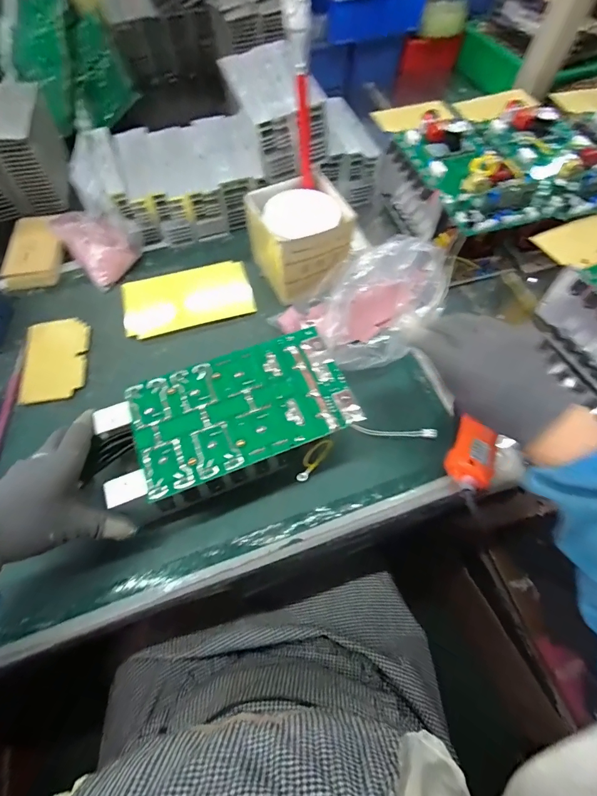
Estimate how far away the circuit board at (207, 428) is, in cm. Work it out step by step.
Endpoints: (82, 476), (343, 374)
Actual size ~ 28.0 cm
Size in pixels = sqrt((343 - 82)**2 + (476 - 374)**2) = 280 px
Focal length ~ 380 px
Depth = focal length * actual size / size in pixels = 380 * 28.0 / 280 = 38.0 cm
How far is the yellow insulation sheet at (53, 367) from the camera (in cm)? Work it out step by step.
Endpoints: (53, 320), (53, 401)
Actual size ~ 10.5 cm
Size in pixels = 401 - 320 = 81 px
Depth = focal length * actual size / size in pixels = 380 * 10.5 / 81 = 49.3 cm
